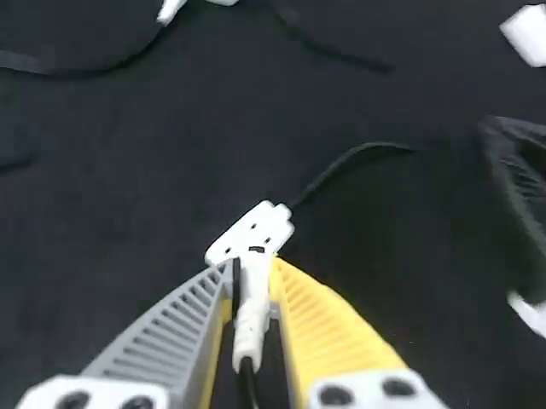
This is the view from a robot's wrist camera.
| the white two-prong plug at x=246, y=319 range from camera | 0.120 metres |
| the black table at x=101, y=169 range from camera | 0.236 metres |
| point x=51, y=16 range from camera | 0.256 metres |
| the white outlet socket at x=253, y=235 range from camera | 0.232 metres |
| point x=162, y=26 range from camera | 0.270 metres |
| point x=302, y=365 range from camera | 0.084 metres |
